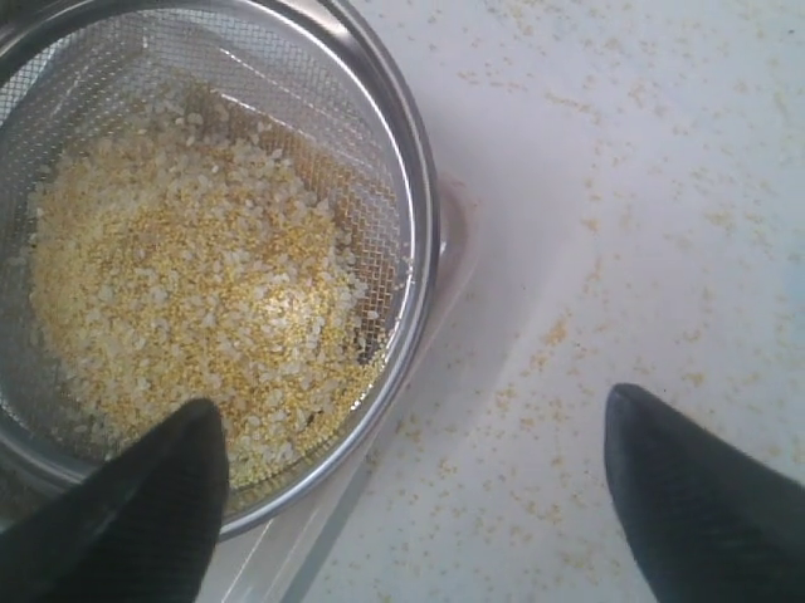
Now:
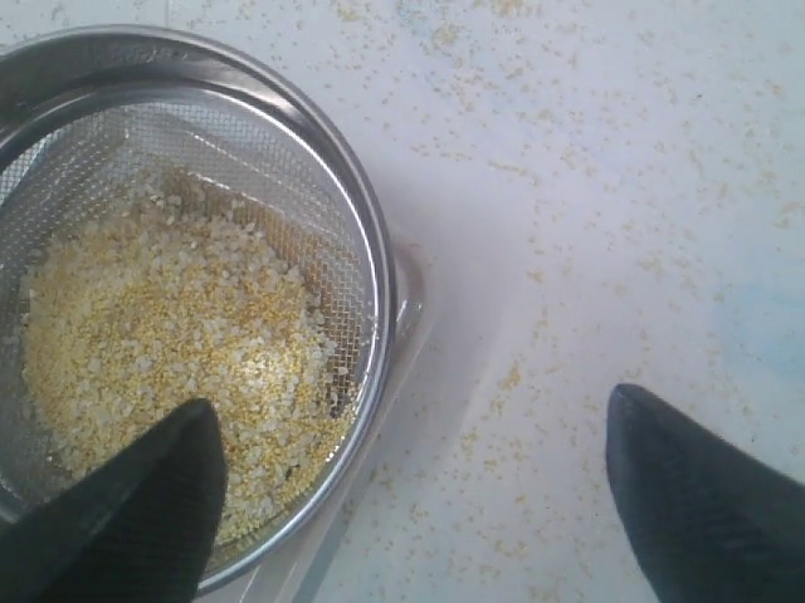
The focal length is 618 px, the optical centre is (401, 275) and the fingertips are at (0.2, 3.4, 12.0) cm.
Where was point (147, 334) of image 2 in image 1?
[163, 263]
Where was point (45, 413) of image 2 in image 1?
[54, 341]
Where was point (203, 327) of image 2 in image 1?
[223, 259]
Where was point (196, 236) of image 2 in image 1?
[218, 160]
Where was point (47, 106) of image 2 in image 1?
[58, 6]
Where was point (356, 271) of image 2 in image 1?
[392, 208]
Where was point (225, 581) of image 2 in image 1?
[241, 530]
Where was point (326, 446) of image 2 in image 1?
[352, 393]
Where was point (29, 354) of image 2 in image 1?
[37, 277]
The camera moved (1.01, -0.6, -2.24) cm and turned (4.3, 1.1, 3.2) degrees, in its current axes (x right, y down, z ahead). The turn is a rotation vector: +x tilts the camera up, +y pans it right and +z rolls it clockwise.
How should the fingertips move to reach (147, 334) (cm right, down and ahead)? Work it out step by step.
In image 1: (163, 263)
Lens distortion: small
Corrected for the turn = (163, 263) rotated by (-4.3, -1.1, -3.2) degrees = (150, 323)
Disparity in y = 323 - 334 = -11 px
Pixels from centre = 323 - 275 = 48 px
Depth = (focal length * move down - pixels from centre * move ahead) / disparity = (618 * (-0.6) - 48 * (-2.24)) / (-11) = (-370.8 - (-107.52)) / (-11) = -263.28 / (-11) = 23.9 cm
Right of the camera = (x - centre x) * depth / focal length = (147 - 401) * 23.9 / 618 = -9.8 cm
Down from the camera = (y - centre y) * depth / focal length = (334 - 275) * 23.9 / 618 = 2.3 cm
From the fingertips = (right, down, depth) - fingertips = (-9.8, 2.3, 23.9) - (0.2, 3.4, 12.0) = (-10.0, -1.1, 11.9) cm
If I closed now, would that point be between the fingertips? no
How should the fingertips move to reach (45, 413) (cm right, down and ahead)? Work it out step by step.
In image 1: (54, 341)
Lens distortion: small
Corrected for the turn = (54, 341) rotated by (-4.3, -1.1, -3.2) degrees = (40, 410)
Disparity in x = 40 - 45 = -5 px, too small to triangulate
Estimated depth ~ 25.2 cm
Right of the camera ~ -14.3 cm
Down from the camera ~ 5.6 cm
From the fingertips = (right, down, depth) - fingertips = (-14.3, 5.6, 25.2) - (0.2, 3.4, 12.0) = (-14.5, 2.2, 13.2) cm
If I closed now, would that point be between the fingertips? no
